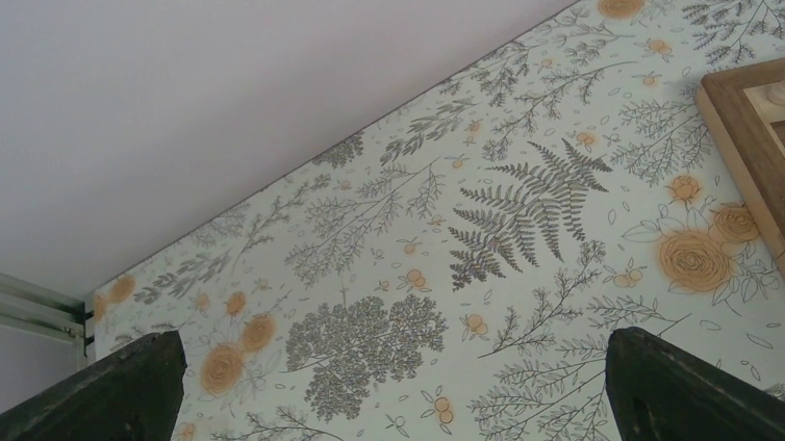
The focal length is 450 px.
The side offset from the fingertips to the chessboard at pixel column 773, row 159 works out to 251 mm to the right.
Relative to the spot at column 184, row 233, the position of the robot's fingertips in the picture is lower.
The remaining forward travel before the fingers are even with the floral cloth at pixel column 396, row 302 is 212 mm.
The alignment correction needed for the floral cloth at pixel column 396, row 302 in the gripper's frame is 5 mm to the right and 155 mm down.
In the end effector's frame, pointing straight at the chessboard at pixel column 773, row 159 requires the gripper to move down.
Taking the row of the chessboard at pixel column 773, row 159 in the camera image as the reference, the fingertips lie below it.
